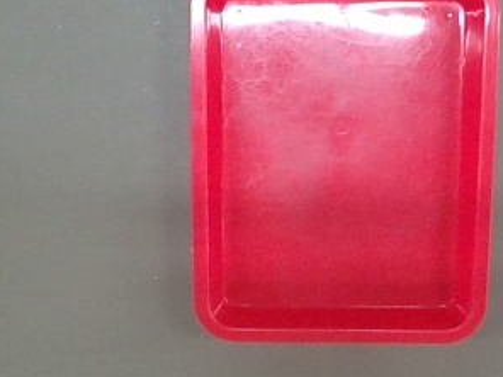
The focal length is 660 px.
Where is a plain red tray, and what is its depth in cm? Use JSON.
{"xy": [342, 94], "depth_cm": 59.6}
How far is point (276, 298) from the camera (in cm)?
62.3
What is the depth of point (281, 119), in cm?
60.0
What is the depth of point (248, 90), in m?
0.596
